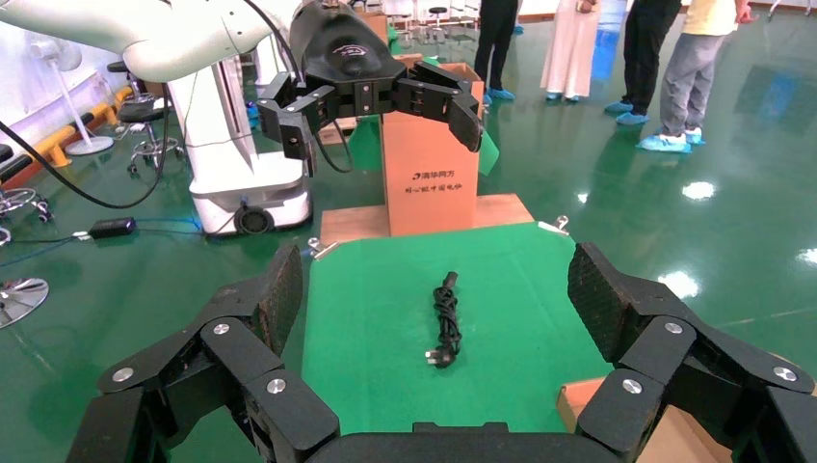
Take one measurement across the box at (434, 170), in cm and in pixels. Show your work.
Actual span ≈ 42.5 cm
Endpoints: (385, 174), (477, 168)
Span in pixels = √((477 − 385)² + (174 − 168)²) = 92 px
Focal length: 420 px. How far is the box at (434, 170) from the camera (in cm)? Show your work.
Depth = focal length × actual span ÷ span in pixels = 420 × 42.5 ÷ 92 = 194.0 cm
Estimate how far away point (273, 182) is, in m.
2.26
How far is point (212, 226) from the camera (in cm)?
236.2
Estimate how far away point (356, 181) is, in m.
2.87
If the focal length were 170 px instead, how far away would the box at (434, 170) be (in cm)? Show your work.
Depth = focal length × actual span ÷ span in pixels = 170 × 42.5 ÷ 92 = 78.5 cm
